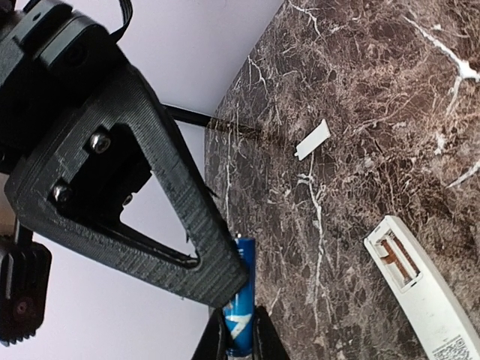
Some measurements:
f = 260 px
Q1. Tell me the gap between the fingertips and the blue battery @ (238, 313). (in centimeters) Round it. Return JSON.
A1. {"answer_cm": 2}

